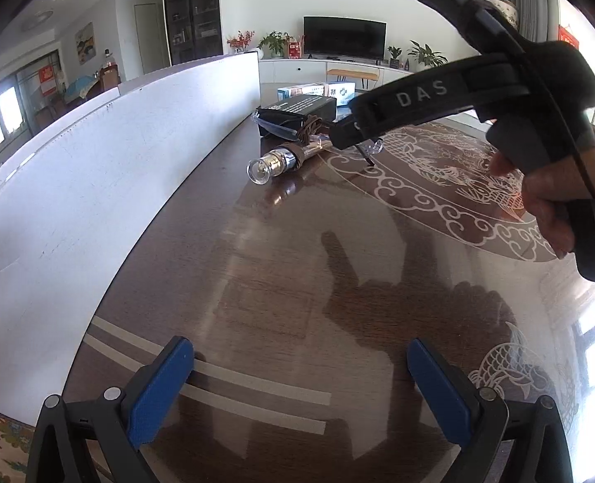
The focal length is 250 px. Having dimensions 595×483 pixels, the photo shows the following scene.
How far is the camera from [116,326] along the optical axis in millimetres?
118

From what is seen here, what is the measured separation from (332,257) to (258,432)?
106mm

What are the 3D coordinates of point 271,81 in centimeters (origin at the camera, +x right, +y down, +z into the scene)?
(-29.9, -190.7, 258.0)

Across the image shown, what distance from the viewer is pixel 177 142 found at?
7.77 inches

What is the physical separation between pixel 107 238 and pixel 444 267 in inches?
8.77

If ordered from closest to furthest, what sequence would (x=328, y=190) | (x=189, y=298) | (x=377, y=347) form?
1. (x=377, y=347)
2. (x=189, y=298)
3. (x=328, y=190)

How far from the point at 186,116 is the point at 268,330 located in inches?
7.86

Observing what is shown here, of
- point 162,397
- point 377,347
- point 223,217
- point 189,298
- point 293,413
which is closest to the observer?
point 162,397

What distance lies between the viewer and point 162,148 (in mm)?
177

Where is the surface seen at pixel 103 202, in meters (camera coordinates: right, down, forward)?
(-0.122, -0.028, 0.126)

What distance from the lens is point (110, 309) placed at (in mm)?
125

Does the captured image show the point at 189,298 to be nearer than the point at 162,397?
No

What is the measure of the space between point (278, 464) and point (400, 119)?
0.15 m

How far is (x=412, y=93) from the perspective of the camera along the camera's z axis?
0.272ft

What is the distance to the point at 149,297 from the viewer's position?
5.24 inches

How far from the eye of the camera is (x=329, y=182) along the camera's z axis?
0.21 metres

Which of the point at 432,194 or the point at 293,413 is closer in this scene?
the point at 293,413

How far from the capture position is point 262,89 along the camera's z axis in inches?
20.18

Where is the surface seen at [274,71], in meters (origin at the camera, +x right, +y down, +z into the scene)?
(-0.260, -1.998, 2.471)

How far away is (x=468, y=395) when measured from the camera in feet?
0.18

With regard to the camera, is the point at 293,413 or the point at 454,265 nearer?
the point at 293,413

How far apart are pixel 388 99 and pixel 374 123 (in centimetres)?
1.3

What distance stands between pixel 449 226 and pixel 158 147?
239mm
